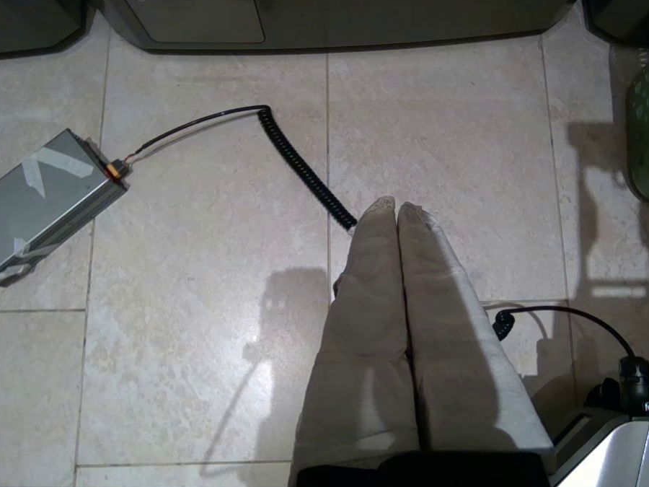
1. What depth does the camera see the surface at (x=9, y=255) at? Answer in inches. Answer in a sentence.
The surface at (x=9, y=255) sits 24.9 in from the camera.
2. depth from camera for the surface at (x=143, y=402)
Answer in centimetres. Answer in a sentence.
In this image, the depth of the surface at (x=143, y=402) is roughly 64.4 cm.
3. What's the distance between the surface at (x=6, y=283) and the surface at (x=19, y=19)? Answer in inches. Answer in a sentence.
The Euclidean distance from the surface at (x=6, y=283) to the surface at (x=19, y=19) measures 14.0 in.
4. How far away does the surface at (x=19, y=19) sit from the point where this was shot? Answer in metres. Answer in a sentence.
The camera sees the surface at (x=19, y=19) at a depth of 0.657 m.
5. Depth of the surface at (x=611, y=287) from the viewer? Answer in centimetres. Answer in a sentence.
Seen from the camera, the surface at (x=611, y=287) lies at a depth of 63.5 cm.
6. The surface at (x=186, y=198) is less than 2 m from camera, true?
yes
